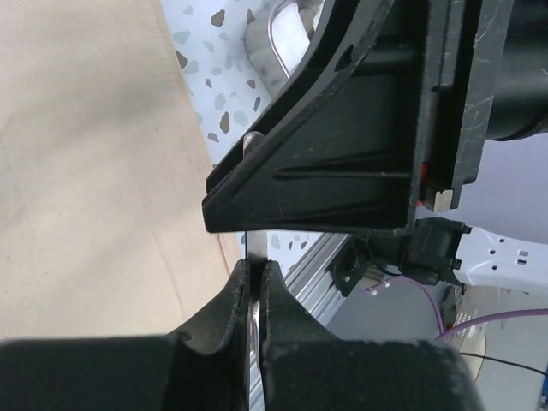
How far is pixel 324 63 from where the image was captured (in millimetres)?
138

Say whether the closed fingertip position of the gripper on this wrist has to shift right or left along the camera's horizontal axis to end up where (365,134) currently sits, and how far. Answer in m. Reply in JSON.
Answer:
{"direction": "right", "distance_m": 0.039}

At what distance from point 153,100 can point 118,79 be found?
2.9 cm

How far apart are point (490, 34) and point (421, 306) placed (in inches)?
30.27

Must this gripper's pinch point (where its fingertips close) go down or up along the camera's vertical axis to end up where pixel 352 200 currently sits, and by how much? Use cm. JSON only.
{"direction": "up", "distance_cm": 2.7}

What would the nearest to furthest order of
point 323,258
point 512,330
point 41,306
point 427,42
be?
point 427,42 < point 41,306 < point 323,258 < point 512,330

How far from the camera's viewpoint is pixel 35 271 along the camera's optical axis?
0.740 ft

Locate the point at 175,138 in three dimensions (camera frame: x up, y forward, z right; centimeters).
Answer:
(6.0, 28.4, -8.8)

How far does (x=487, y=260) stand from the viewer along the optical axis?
1.279 feet

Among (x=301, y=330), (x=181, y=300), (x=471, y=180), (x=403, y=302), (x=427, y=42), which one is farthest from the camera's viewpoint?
(x=403, y=302)

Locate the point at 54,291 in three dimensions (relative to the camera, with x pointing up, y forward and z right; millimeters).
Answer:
(-59, 235, -161)

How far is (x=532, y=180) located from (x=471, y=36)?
65.6 cm

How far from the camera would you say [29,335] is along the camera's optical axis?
228 mm

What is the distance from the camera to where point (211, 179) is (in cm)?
15.4

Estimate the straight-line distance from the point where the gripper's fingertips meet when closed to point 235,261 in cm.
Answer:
20.9

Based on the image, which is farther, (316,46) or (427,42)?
(316,46)

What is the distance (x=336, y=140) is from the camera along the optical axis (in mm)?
122

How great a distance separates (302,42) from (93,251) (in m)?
0.29

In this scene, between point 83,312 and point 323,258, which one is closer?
point 83,312

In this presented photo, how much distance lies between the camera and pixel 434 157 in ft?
0.41

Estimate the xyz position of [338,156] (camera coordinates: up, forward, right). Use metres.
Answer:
(0.019, 0.124, 0.022)

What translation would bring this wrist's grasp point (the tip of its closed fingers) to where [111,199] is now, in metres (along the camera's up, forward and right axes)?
(0.031, 0.106, -0.120)

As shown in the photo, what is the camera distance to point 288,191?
130 mm

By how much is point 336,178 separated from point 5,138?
0.21m

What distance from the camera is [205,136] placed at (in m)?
0.31

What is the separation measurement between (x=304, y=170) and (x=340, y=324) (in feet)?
1.47

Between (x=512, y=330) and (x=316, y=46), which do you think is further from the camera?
(x=512, y=330)
